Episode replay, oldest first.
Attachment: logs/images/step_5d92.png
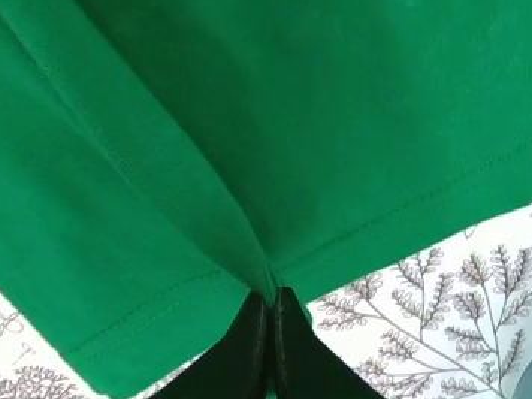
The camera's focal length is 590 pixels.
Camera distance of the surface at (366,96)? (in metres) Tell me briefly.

Roughly 0.172 meters.

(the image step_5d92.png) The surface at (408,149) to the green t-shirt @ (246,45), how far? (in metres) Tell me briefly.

approx 0.059 meters

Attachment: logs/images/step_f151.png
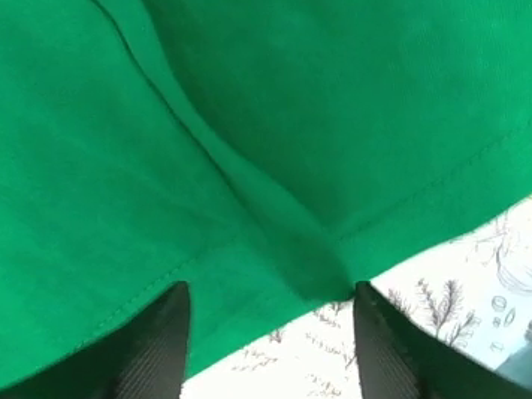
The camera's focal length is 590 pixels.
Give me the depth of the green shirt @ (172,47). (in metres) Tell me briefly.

Roughly 0.142 meters from the viewpoint.

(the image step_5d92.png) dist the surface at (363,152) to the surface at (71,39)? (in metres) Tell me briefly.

Looks like 0.089 meters.

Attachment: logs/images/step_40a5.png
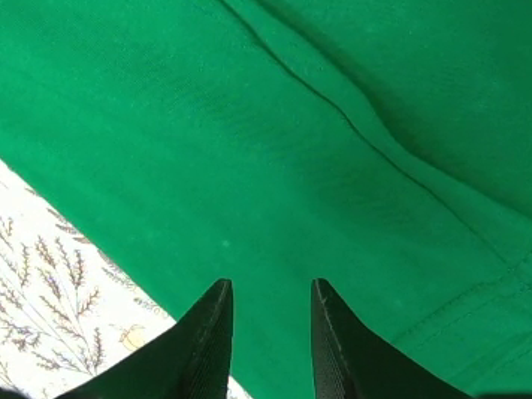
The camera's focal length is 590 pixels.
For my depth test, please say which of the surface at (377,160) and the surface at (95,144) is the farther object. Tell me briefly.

Probably the surface at (95,144).

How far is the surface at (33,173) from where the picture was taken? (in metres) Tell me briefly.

Somewhere near 0.225 meters.

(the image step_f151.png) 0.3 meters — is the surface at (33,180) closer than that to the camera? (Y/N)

Y

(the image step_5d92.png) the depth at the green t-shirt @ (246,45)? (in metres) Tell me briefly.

Maybe 0.162 meters.

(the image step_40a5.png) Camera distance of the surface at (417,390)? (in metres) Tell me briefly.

Maybe 0.078 meters.

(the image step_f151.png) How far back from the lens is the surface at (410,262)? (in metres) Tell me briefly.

0.179 meters, roughly.

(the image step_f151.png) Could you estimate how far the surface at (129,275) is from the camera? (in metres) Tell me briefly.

Roughly 0.174 meters from the viewpoint.

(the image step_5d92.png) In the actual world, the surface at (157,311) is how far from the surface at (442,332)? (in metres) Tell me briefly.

Somewhere around 0.108 meters.

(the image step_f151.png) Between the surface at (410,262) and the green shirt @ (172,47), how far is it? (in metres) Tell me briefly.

The distance is about 0.095 meters.

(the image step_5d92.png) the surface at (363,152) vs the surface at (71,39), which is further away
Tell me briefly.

I'd go with the surface at (363,152).

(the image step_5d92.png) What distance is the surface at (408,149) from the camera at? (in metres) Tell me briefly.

0.181 meters, roughly.

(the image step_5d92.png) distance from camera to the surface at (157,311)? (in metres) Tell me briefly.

Estimated at 0.196 meters.

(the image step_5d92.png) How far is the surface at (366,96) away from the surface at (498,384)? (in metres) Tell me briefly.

~0.145 meters

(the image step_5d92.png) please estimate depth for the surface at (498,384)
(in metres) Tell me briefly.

Estimated at 0.241 meters.

